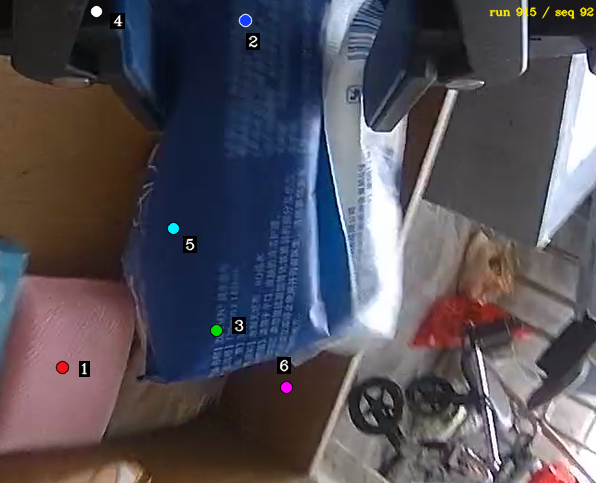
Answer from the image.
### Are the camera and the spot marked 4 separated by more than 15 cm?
nope

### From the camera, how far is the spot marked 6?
48.0 cm

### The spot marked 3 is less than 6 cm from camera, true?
nope

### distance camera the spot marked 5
12.1 cm

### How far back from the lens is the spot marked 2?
11.7 cm

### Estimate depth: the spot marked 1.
36.4 cm

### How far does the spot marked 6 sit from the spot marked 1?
17.2 cm

